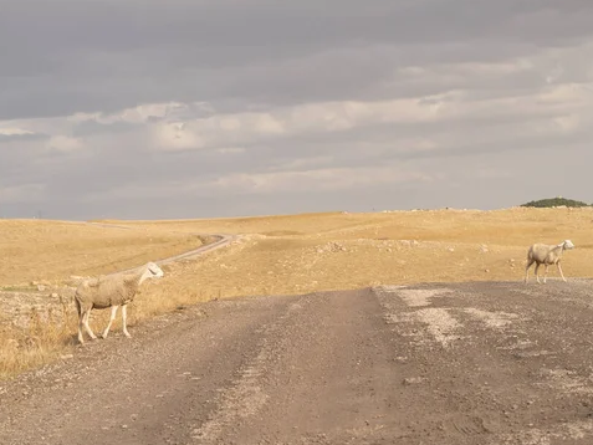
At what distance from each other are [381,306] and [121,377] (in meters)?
10.9

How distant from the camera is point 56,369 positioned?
16.0m

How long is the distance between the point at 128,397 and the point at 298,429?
12.0ft

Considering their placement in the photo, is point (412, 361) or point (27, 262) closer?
point (412, 361)

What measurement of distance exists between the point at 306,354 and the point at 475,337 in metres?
3.19

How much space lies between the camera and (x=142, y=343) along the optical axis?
19.2 m

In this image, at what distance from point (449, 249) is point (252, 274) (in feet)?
42.8

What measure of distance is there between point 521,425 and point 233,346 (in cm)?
897

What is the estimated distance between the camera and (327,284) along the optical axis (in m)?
44.0

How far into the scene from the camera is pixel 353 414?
10.7m

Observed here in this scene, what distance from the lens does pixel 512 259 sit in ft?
162

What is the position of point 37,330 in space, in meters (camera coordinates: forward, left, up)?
(21.79, 6.35, -2.64)

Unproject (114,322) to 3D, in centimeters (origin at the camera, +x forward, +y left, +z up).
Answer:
(2360, 482, -266)

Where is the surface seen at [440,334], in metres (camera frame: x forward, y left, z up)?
(16.97, -2.74, -2.14)

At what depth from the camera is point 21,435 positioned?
1072cm

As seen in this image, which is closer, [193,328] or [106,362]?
[106,362]

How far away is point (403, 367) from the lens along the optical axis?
13.6 metres

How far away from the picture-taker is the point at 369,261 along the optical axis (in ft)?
166

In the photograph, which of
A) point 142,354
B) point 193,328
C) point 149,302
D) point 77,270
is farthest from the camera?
point 77,270

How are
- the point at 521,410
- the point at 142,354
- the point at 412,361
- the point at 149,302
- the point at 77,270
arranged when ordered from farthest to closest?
the point at 77,270
the point at 149,302
the point at 142,354
the point at 412,361
the point at 521,410

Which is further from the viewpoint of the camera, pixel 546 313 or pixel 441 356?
pixel 546 313

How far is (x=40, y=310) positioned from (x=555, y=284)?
17.4m

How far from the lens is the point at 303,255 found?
54104 millimetres
